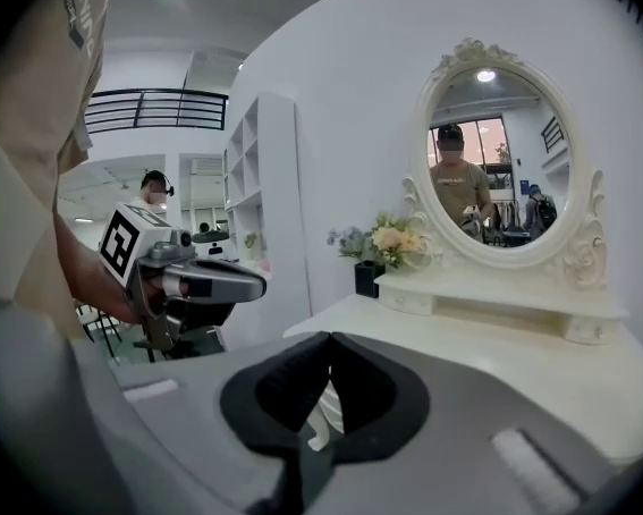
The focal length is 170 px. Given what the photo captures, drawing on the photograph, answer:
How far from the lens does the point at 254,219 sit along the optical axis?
61.49 inches

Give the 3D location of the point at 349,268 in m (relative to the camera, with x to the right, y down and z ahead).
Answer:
(0.142, 0.055, 0.856)

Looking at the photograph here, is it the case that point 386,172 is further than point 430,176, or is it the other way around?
point 386,172

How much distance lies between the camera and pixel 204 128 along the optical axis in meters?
2.20

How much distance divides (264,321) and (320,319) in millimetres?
604

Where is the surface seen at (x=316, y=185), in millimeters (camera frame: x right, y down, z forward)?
(-29, -408, 925)

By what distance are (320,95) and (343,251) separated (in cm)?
90.8

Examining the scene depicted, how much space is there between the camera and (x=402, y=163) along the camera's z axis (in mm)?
543

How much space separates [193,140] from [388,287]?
3.46 m

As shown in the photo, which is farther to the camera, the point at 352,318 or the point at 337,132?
the point at 337,132

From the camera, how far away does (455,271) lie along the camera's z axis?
456 millimetres

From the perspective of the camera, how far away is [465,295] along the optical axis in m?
0.35

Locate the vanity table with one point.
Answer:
[512,349]

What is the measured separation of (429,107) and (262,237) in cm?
155.5

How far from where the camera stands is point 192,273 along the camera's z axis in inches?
5.97

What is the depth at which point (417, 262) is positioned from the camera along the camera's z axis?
541 mm

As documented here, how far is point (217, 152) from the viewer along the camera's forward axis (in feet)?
7.84

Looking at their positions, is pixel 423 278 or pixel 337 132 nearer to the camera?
pixel 423 278
